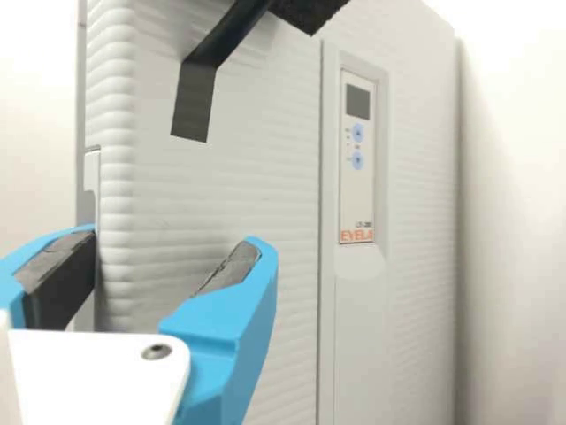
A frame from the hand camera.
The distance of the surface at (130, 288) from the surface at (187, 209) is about 3 cm.
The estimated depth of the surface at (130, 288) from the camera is 11 cm.
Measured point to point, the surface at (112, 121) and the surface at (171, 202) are 3 cm apart.
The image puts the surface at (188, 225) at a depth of 12 cm.
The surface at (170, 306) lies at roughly 12 cm from the camera.
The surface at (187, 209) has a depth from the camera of 12 cm.
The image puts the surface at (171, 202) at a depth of 12 cm.
